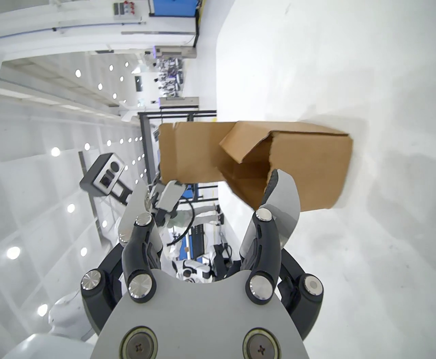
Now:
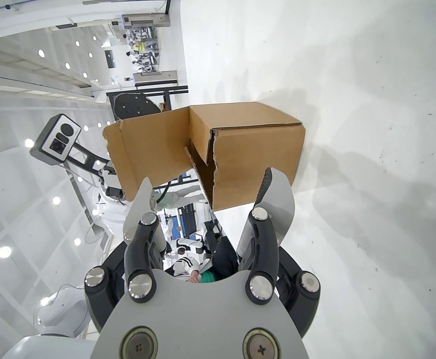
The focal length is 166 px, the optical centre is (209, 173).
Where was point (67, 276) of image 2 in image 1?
[68, 287]
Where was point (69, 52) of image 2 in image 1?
[103, 75]
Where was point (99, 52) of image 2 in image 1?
[129, 77]
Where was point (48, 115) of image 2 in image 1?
[76, 128]
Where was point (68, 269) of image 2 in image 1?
[70, 280]
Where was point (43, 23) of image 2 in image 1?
[83, 47]
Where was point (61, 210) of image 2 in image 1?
[73, 219]
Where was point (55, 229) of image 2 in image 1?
[64, 237]
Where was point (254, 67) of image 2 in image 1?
[295, 90]
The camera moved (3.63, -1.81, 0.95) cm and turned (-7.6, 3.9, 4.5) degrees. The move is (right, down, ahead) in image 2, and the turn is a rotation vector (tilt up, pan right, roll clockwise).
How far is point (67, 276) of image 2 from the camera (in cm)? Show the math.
Same point in image 1: (68, 287)
Lens distortion: too large to triangulate
Estimated depth: about 342.8 cm
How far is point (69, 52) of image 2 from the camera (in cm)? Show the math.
Same point in image 1: (103, 75)
Lens distortion: too large to triangulate
Estimated depth: about 378.0 cm
